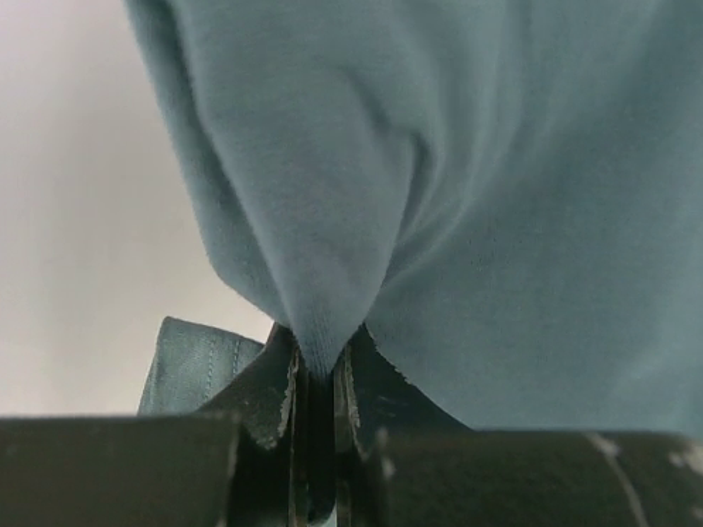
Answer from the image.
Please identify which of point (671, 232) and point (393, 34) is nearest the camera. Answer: point (393, 34)
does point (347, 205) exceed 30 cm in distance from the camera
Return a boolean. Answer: false
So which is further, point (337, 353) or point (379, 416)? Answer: point (337, 353)
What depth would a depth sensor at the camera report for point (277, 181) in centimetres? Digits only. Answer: 11.7
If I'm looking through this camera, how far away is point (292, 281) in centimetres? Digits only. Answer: 11.3
